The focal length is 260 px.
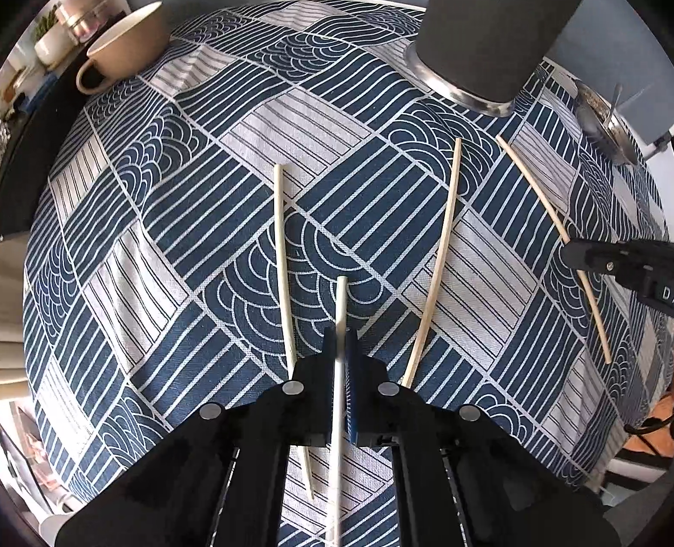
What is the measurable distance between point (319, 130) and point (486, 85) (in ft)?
0.506

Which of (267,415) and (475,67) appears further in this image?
(475,67)

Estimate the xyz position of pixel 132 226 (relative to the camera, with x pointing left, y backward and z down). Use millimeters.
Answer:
(160, -159, -36)

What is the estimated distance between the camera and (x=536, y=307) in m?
0.155

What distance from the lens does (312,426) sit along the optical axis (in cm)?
6.9

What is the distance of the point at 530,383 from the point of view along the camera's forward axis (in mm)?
147

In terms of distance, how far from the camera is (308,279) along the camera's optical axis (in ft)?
0.512

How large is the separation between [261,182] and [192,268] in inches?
2.89

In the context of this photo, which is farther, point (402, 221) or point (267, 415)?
point (402, 221)

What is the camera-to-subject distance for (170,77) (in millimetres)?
185

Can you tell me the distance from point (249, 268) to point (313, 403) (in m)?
0.102

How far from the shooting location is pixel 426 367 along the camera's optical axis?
14.9 cm

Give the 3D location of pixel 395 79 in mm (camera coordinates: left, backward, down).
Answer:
(-51, -183, -171)

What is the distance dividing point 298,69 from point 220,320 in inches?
8.60

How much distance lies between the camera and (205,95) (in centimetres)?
17.9

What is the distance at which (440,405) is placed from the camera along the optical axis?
146 millimetres

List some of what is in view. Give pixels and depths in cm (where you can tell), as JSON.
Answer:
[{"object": "beige mug", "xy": [123, 40]}, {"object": "black tray", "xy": [29, 164]}, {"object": "blue-and-white patterned cloth", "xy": [175, 216], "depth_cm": 16.1}, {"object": "pale chopstick", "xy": [342, 302], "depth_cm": 15.1}]

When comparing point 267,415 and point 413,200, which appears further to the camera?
point 413,200
